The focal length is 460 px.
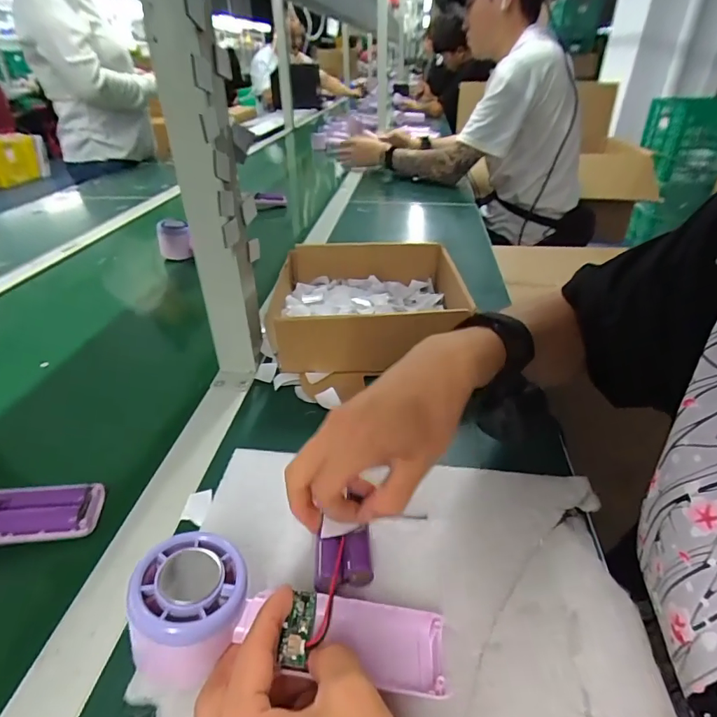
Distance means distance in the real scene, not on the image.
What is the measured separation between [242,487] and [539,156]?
1.213m

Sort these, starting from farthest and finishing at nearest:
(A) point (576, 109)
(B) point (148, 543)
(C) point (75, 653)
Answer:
(A) point (576, 109)
(B) point (148, 543)
(C) point (75, 653)

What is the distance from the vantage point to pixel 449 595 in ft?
0.924

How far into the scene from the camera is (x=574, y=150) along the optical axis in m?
1.249

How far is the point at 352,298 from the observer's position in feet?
1.847

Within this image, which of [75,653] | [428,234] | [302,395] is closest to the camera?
[75,653]

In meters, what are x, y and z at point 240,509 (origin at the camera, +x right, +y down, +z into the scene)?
(-0.087, 0.111, 0.336)

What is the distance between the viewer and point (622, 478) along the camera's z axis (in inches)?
30.49

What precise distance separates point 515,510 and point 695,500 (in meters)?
0.127

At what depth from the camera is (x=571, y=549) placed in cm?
30.5

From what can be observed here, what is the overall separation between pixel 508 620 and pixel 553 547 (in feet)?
0.206

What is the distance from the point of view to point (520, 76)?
1.132 meters

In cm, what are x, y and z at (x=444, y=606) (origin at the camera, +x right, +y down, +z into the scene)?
(5.2, 14.9, 27.6)

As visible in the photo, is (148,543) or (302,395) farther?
(302,395)

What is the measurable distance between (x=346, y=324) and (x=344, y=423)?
0.188 meters

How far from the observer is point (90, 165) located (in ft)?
4.487

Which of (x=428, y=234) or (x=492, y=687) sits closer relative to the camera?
(x=492, y=687)

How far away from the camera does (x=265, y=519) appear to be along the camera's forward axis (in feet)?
1.080

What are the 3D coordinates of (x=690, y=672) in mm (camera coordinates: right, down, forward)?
(157, 149, 217)

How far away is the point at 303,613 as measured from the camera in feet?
0.813

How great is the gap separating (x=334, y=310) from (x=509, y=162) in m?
0.936

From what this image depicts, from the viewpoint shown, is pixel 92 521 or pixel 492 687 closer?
pixel 492 687

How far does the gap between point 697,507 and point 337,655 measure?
0.623 feet
